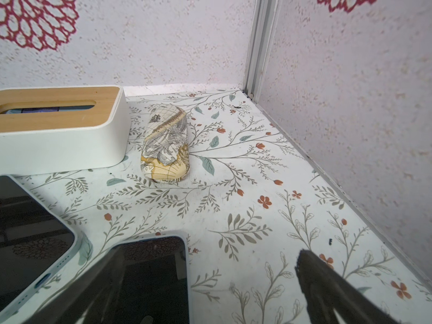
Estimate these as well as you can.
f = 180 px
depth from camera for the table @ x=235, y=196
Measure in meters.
about 0.239 meters
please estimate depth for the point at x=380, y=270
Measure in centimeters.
about 18.8 centimeters
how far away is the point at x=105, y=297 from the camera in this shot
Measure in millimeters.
about 81 millimeters
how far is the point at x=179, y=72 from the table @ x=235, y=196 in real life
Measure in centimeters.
about 36.9 centimeters
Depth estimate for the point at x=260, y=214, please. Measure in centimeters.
about 22.3 centimeters
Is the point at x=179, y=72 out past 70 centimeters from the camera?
no
